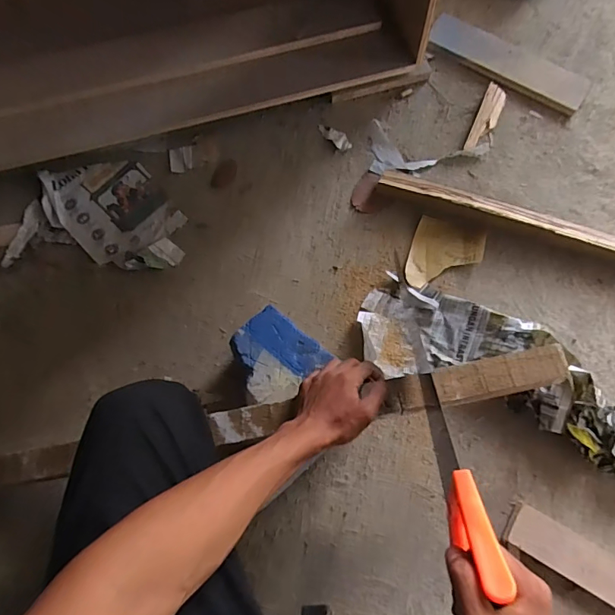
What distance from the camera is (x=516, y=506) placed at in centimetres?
61.4

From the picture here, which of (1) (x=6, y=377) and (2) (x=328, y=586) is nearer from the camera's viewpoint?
(2) (x=328, y=586)

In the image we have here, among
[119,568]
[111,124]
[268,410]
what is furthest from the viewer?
[111,124]

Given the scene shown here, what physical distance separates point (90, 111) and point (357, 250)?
513 millimetres

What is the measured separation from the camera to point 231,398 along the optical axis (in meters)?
0.677

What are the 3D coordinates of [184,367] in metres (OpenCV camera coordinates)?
(-0.193, 0.094, 0.689)

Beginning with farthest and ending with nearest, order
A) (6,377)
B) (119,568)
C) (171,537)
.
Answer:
1. (6,377)
2. (171,537)
3. (119,568)

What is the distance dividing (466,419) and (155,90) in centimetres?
77.0

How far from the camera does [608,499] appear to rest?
2.042 ft

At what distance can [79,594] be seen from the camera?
0.266 metres

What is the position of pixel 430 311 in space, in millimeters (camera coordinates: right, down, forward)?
(199, 7, 710)

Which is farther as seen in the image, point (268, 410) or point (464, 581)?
point (268, 410)

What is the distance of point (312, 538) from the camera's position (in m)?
0.617

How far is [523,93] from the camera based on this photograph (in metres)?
0.831

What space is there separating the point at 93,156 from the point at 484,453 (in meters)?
0.825

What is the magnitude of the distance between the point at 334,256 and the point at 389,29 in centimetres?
45.9

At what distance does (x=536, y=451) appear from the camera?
63.6 cm

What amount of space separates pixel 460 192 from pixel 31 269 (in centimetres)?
74.0

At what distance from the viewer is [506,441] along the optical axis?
64.2 cm

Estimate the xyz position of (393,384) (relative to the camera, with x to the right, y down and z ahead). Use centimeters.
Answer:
(10.5, 9.4, 53.6)

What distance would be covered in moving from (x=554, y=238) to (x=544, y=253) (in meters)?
0.029

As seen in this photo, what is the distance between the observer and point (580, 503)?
0.623 m

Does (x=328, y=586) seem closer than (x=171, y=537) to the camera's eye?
No
